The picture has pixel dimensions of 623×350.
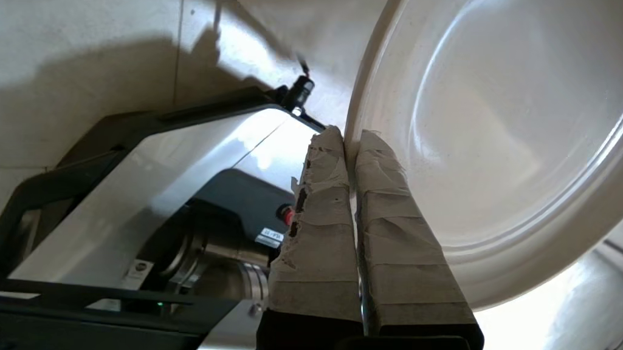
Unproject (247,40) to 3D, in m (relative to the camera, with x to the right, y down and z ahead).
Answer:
(-0.106, -0.223, 0.652)

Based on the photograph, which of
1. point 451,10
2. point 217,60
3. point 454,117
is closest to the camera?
point 451,10

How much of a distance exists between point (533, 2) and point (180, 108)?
1.256 ft

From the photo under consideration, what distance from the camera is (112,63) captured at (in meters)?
0.58

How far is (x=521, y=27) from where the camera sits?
0.16 metres

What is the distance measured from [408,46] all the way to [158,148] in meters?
0.36

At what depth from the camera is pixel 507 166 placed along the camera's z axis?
19.1 centimetres

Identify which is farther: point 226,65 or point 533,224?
point 226,65

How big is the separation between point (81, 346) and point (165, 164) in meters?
0.23

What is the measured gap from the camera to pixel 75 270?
1.454ft

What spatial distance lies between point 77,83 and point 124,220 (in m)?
0.26

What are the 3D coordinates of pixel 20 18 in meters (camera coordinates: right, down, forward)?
(-0.375, -0.202, 0.505)

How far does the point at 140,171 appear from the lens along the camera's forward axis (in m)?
0.44

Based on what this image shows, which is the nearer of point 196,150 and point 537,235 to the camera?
point 537,235

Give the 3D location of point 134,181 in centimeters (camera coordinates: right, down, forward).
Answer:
(-19.4, 0.6, 43.6)

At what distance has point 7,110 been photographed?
0.55m

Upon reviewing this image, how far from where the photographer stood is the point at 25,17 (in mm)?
507

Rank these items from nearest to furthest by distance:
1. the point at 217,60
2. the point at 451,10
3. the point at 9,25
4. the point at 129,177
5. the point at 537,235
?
the point at 451,10, the point at 537,235, the point at 129,177, the point at 9,25, the point at 217,60

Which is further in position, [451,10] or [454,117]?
[454,117]

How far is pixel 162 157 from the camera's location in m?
0.44

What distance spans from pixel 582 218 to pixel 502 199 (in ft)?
0.14

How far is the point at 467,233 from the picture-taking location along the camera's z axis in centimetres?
19.4

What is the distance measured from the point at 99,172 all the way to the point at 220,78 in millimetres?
289
